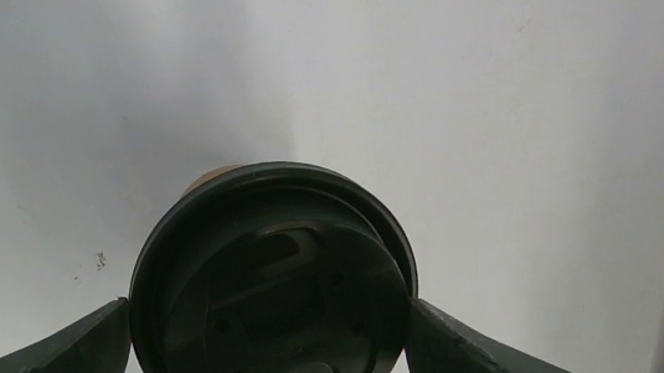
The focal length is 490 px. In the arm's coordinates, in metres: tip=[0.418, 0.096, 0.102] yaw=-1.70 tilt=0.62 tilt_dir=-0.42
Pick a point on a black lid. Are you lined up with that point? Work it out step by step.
Black lid: pixel (268, 301)
Spot straight below the gripper: (265, 311)
Offset right in the picture ≈ -0.002 m
Offset up in the picture ≈ 0.011 m
Picture right, in the arm's axes = (cos(yaw), sin(yaw)) = (cos(-1.70), sin(-1.70)) = (-0.129, -0.992)
Picture up, in the arm's axes = (-sin(yaw), cos(yaw)) = (0.992, -0.129)
Move = offset right × picture right + offset up × picture up = -0.002 × (-0.129, -0.992) + 0.011 × (0.992, -0.129) = (0.011, 0.001) m
New position = tip + move = (0.418, 0.096) + (0.011, 0.001) = (0.429, 0.097) m
Length of the move = √(0.011² + 0.001²) = 0.011 m
Lined up (within 0.02 m)? 0.011 < 0.02, so yes
